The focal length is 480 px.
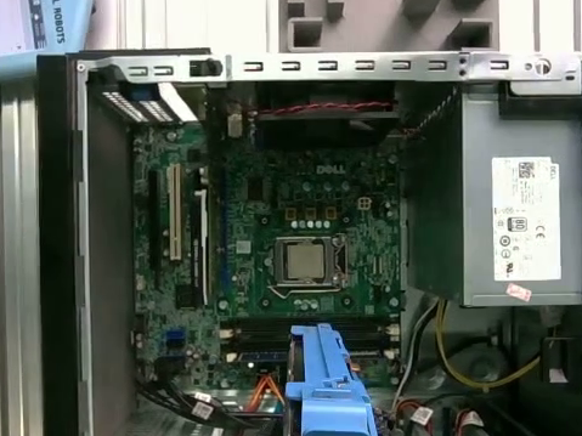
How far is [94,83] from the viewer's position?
0.30 metres

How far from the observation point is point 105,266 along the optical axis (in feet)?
1.19

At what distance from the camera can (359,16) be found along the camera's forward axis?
0.46 m

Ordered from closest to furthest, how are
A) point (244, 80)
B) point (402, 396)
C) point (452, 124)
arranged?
point (244, 80) < point (452, 124) < point (402, 396)

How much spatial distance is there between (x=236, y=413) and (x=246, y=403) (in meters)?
0.03

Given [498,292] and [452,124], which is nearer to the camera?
[498,292]

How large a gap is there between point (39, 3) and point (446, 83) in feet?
1.18

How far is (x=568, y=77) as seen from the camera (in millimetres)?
292

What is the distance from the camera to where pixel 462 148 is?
0.996ft

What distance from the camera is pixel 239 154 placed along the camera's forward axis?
1.457 feet

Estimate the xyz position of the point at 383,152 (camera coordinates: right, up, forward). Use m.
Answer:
(0.085, 0.060, 0.445)

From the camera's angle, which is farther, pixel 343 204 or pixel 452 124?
pixel 343 204

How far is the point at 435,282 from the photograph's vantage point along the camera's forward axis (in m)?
0.36

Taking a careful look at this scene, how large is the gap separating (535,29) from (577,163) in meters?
0.23

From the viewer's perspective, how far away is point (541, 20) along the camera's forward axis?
18.45 inches

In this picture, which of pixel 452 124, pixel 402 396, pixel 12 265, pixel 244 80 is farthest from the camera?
pixel 12 265

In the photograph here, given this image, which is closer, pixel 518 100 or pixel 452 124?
pixel 518 100

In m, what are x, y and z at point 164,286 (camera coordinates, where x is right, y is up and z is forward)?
(-0.115, -0.062, 0.436)

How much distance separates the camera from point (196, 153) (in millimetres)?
444

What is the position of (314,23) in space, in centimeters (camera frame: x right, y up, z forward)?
(2.0, 16.7, 42.4)

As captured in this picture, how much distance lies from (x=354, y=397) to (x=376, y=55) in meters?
0.21

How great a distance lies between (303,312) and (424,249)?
124 millimetres

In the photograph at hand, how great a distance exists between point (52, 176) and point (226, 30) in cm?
24.8
